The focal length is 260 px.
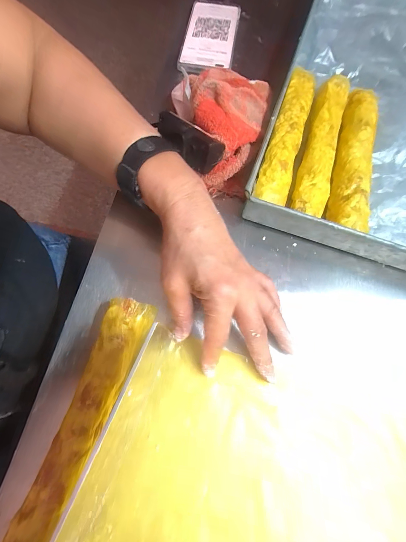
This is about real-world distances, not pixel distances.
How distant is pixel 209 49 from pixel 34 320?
17.21 inches

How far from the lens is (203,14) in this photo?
1.308 ft

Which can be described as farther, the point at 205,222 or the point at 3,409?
the point at 3,409

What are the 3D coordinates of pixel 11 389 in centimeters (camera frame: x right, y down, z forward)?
(-19.7, 12.2, 26.1)

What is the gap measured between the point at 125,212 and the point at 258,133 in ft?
0.632

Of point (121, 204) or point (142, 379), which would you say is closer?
point (142, 379)

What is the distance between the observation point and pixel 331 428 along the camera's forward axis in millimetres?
221

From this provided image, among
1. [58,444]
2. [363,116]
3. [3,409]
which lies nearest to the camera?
[58,444]

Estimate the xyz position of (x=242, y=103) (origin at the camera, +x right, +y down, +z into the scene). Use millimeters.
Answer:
(44, -185, 282)

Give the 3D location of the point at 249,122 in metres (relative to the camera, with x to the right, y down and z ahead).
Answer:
(0.052, -0.166, 0.285)

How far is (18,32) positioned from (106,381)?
0.920ft

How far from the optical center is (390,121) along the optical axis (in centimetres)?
33.8

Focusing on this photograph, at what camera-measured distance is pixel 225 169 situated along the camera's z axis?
0.279 m

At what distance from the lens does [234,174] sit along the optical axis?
11.19 inches

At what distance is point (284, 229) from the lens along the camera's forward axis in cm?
27.9

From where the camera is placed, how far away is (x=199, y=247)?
0.193m

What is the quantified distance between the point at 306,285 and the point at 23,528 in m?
0.300

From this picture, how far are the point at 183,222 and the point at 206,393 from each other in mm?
153

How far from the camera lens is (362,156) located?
291 mm

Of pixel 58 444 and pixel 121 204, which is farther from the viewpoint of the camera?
pixel 121 204

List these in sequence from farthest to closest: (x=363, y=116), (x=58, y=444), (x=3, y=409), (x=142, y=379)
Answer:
(x=363, y=116)
(x=3, y=409)
(x=142, y=379)
(x=58, y=444)

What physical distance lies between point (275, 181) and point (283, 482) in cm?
27.0

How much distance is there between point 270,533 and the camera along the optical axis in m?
0.193
